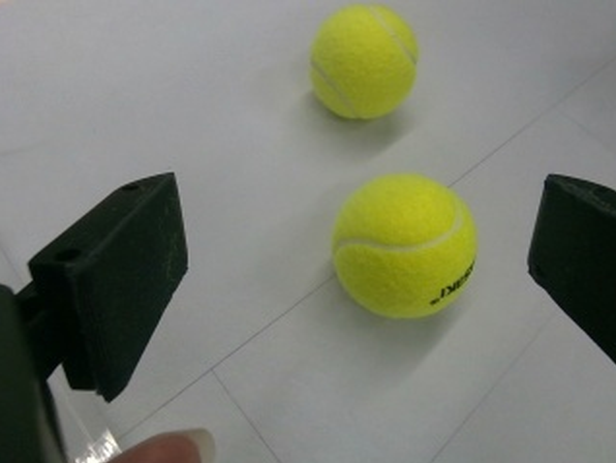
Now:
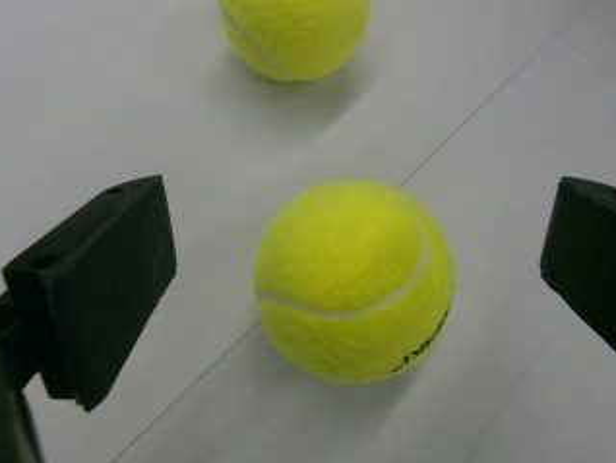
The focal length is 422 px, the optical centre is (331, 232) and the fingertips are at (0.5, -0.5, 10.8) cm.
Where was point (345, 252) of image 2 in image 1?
[407, 208]
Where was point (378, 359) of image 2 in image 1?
[425, 286]
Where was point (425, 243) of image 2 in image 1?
[458, 211]
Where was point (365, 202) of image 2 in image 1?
[419, 182]
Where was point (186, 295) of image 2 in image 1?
[270, 260]
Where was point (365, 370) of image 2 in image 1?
[414, 295]
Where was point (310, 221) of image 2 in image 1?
[382, 191]
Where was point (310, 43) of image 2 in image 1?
[376, 89]
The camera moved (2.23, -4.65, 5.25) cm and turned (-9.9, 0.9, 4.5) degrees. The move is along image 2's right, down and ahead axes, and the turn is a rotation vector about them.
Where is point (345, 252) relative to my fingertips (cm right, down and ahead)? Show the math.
Same point in image 1: (407, 208)
Lens distortion: small
Corrected for the turn = (407, 208) rotated by (9.9, -0.9, -4.5) degrees = (397, 128)
Disparity in y = 128 - 252 = -124 px
Pixels from centre = 128 - 232 = -104 px
Depth = (focal length * move down - pixels from centre * move ahead) / disparity = (422 * (-4.65) - (-104) * 5.25) / (-124) = (-1962.3 - (-546)) / (-124) = -1416.3 / (-124) = 11.4 cm
Right of the camera = (x - centre x) * depth / focal length = (345 - 331) * 11.4 / 422 = 0.4 cm
Down from the camera = (y - centre y) * depth / focal length = (252 - 232) * 11.4 / 422 = 0.5 cm
From the fingertips = (right, down, depth) - fingertips = (0.4, 0.5, 11.4) - (0.5, -0.5, 10.8) = (-0.1, 1.0, 0.6) cm
Would the fingertips close on that exact spot? maybe
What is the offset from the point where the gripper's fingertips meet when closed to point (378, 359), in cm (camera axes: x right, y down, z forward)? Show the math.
Same point in image 1: (425, 286)
Lens distortion: small
Corrected for the turn = (425, 286) rotated by (9.9, -0.9, -4.5) degrees = (419, 206)
Disparity in y = 206 - 359 = -153 px
Pixels from centre = 206 - 232 = -26 px
Depth = (focal length * move down - pixels from centre * move ahead) / disparity = (422 * (-4.65) - (-26) * 5.25) / (-153) = (-1962.3 - (-136.5)) / (-153) = -1825.8 / (-153) = 11.9 cm
Right of the camera = (x - centre x) * depth / focal length = (378 - 331) * 11.9 / 422 = 1.3 cm
Down from the camera = (y - centre y) * depth / focal length = (359 - 232) * 11.9 / 422 = 3.6 cm
From the fingertips = (right, down, depth) - fingertips = (1.3, 3.6, 11.9) - (0.5, -0.5, 10.8) = (0.8, 4.1, 1.1) cm
Would the fingertips close on that exact spot? no
